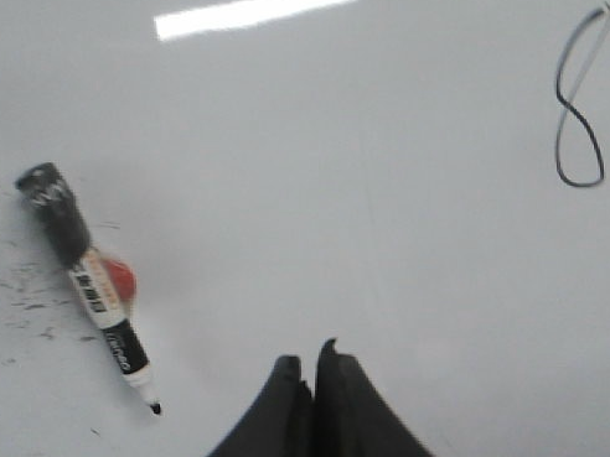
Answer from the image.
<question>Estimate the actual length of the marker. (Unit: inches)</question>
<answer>Approximately 4.8 in.</answer>
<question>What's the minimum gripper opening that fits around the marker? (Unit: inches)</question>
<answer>Approximately 0.7 in.</answer>
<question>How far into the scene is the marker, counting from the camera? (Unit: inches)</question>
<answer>Approximately 10.9 in.</answer>
